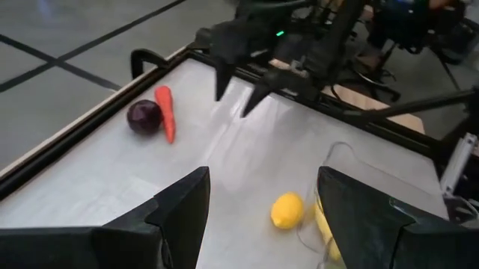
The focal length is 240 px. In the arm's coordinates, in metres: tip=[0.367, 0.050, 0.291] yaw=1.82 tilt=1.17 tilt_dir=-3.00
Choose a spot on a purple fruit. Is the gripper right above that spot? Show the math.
Purple fruit: at (144, 115)
Spot straight below the gripper: below the picture
Offset right in the picture ≈ -0.141 m
Offset up in the picture ≈ 0.289 m
Picture right, in the arm's axes = (cos(yaw), sin(yaw)) = (cos(1.82), sin(1.82)) = (-0.247, 0.969)
Picture up, in the arm's axes = (-sin(yaw), cos(yaw)) = (-0.969, -0.247)
Move = offset right × picture right + offset up × picture up = -0.141 × (-0.247, 0.969) + 0.289 × (-0.969, -0.247) = (-0.245, -0.208) m
Goal = tip + move = (0.367, 0.050) + (-0.245, -0.208) = (0.122, -0.158) m
Length of the move = √((-0.245)² + (-0.208)²) = 0.321 m
Lined up (within 0.02 m)? 0.321 ≥ 0.02, so no
